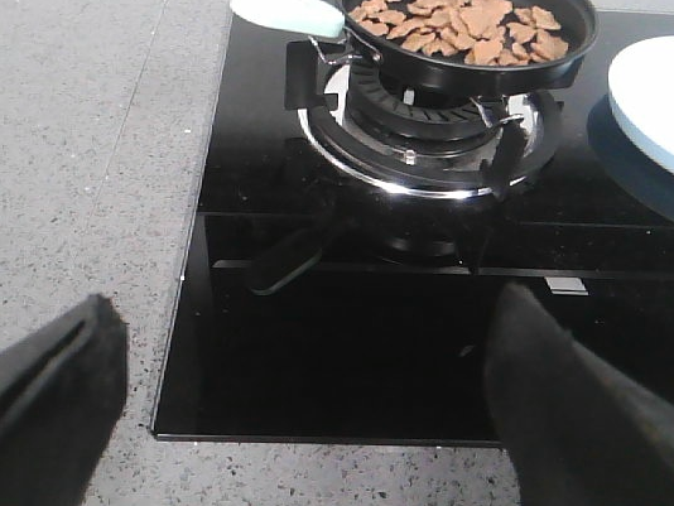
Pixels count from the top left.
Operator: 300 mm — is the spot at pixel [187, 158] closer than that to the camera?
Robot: Nope
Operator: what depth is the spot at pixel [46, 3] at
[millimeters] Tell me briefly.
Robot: Along the camera's viewing axis, the spot at pixel [46, 3] is 514 mm out.
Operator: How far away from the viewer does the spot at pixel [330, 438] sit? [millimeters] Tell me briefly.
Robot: Measured from the camera, the spot at pixel [330, 438] is 281 mm away.
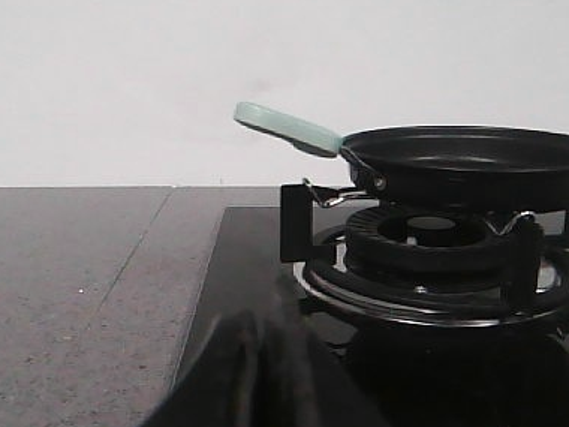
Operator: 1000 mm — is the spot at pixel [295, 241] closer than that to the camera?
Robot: Yep
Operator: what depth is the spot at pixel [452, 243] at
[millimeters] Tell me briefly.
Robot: Along the camera's viewing axis, the spot at pixel [452, 243] is 453 mm out.
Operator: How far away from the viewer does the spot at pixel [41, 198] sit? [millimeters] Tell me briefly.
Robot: Measured from the camera, the spot at pixel [41, 198] is 710 mm away.
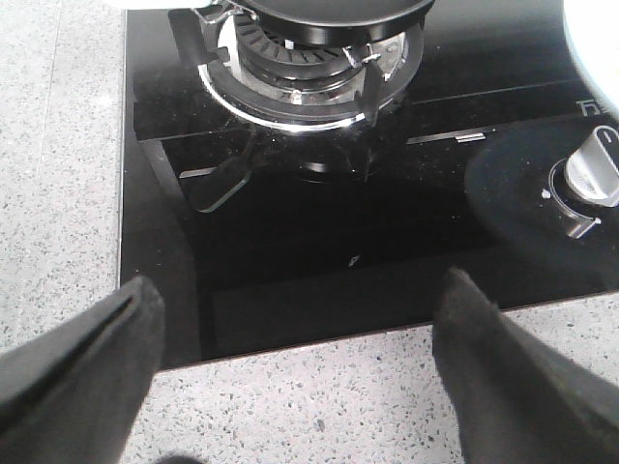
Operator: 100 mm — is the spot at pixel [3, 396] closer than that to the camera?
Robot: Yep
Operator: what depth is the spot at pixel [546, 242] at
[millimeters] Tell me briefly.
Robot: Along the camera's viewing axis, the spot at pixel [546, 242] is 305 mm out.
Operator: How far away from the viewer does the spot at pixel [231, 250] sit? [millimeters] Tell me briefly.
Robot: Measured from the camera, the spot at pixel [231, 250] is 305 mm away.
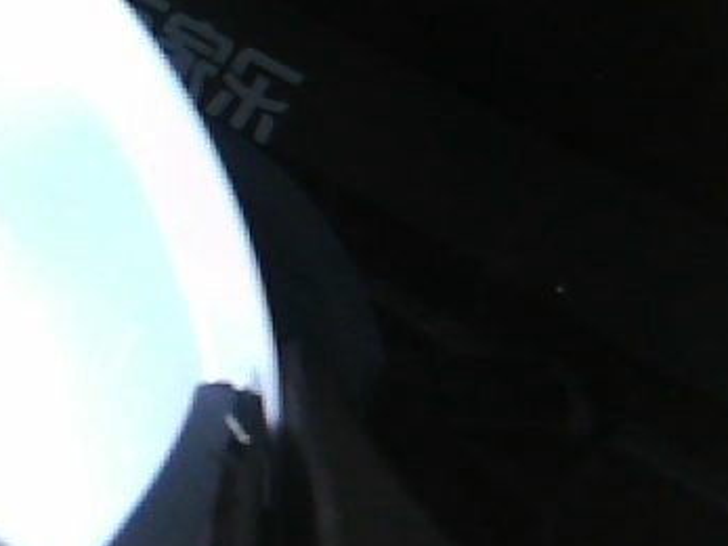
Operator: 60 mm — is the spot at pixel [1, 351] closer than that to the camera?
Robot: Nope
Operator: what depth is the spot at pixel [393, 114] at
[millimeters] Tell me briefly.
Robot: Along the camera's viewing axis, the spot at pixel [393, 114] is 181 mm out.
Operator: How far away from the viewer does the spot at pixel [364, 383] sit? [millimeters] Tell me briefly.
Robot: Measured from the camera, the spot at pixel [364, 383] is 177 mm away.
